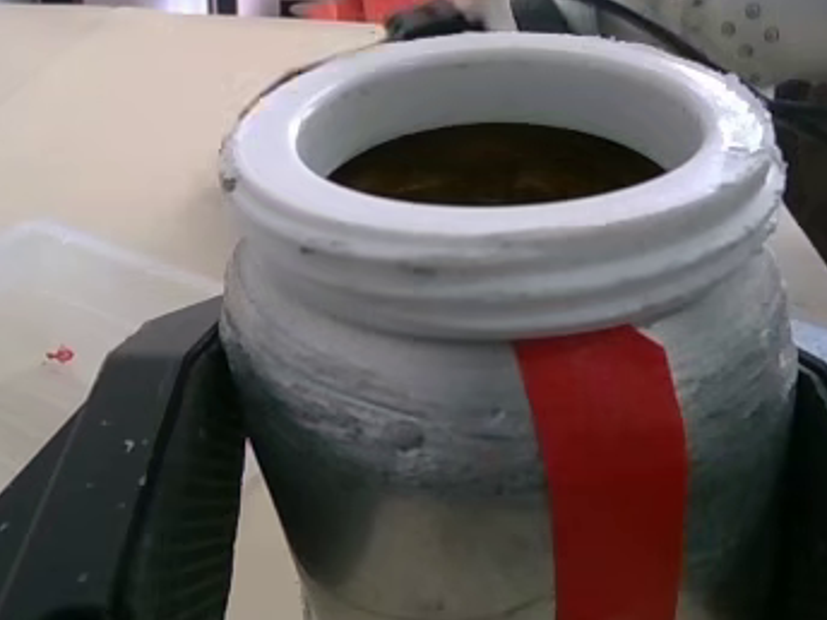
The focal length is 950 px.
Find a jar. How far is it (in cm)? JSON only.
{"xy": [506, 287], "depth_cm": 6.2}
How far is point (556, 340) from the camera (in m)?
0.06
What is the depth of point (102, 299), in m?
0.34
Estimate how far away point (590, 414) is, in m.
0.06
